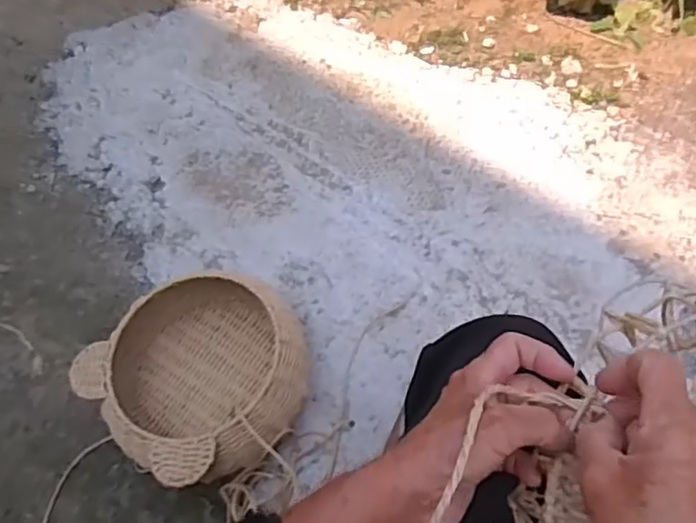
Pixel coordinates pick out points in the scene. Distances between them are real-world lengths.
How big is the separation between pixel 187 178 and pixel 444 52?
77.8 centimetres

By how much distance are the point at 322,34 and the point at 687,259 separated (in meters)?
1.018

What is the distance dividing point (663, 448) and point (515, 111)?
1183 millimetres

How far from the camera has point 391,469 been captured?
1.118 ft

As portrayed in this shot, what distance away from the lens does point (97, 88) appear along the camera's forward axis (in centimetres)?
140.2

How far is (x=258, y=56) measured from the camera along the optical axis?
58.64 inches

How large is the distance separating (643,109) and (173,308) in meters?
1.140

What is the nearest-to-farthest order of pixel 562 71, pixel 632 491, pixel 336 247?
1. pixel 632 491
2. pixel 336 247
3. pixel 562 71

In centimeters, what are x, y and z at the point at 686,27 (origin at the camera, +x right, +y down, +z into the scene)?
(88.7, -61.9, 158.0)

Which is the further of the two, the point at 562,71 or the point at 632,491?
the point at 562,71

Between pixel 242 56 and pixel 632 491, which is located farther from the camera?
pixel 242 56

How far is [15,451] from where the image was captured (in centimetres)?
88.0

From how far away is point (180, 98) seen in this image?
1392 mm

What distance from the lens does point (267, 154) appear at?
1.285m

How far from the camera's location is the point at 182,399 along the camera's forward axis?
95.0cm

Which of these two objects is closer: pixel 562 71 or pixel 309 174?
pixel 309 174

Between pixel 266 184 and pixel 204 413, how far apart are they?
0.494 meters

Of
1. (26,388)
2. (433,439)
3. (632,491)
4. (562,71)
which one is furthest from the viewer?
(562,71)

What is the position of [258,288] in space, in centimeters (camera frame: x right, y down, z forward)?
(-13.9, 3.9, 91.0)

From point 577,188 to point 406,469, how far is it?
1038mm

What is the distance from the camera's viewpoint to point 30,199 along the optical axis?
1.189 m

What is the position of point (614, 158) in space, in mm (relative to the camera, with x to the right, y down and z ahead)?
(568, -225, 1304)

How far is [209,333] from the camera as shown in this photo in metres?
0.998
